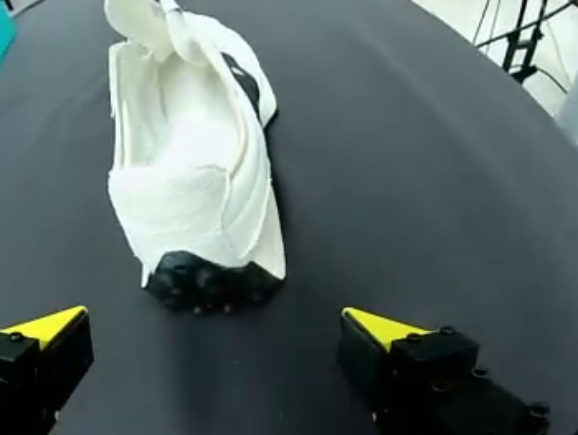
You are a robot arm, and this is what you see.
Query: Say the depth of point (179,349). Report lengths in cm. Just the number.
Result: 19.6
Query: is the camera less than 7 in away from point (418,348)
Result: yes
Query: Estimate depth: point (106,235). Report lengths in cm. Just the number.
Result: 23.8
